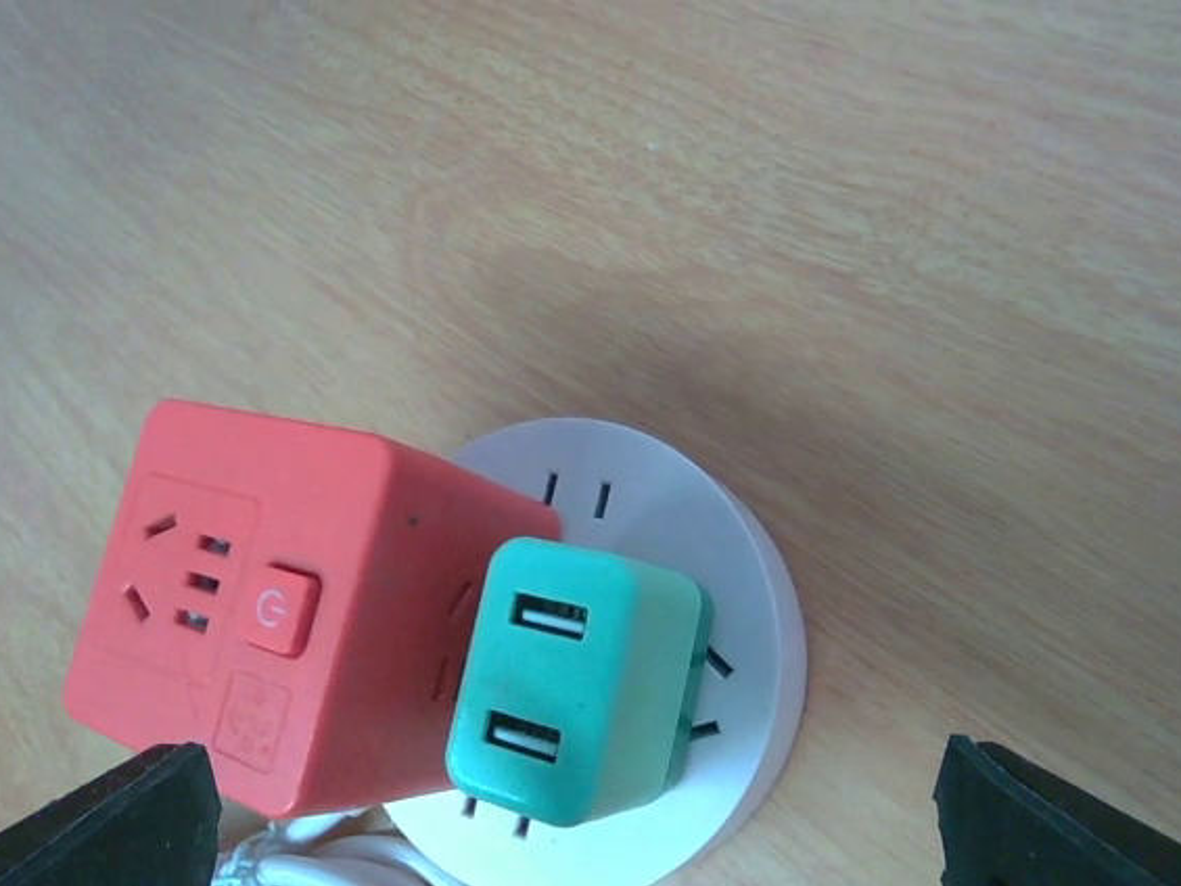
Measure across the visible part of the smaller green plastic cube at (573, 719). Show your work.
Physical size ≈ 3.9 cm
Edges: (550, 823), (611, 554)
Size in the image = sqrt((611 - 550)^2 + (823 - 554)^2) = 276 px
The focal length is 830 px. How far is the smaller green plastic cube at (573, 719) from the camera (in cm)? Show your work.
Distance = focal length * physical size / size in the image = 830 * 3.9 / 276 = 11.7 cm
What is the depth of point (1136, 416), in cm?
16.1
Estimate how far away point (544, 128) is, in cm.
23.6
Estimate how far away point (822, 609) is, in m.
0.18
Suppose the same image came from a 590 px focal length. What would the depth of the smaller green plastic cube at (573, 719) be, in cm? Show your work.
Distance = focal length * physical size / size in the image = 590 * 3.9 / 276 = 8.3 cm
